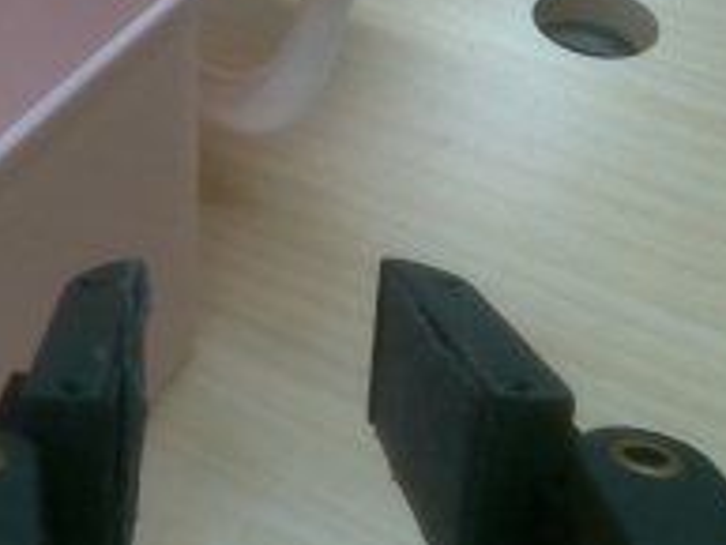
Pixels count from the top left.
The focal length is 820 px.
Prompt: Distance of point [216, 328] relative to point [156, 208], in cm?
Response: I get 8.3 centimeters.

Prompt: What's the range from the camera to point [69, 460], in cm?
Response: 6.6 centimeters from the camera.

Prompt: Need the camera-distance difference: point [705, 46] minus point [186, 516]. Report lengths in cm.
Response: Just about 14.8 centimeters.

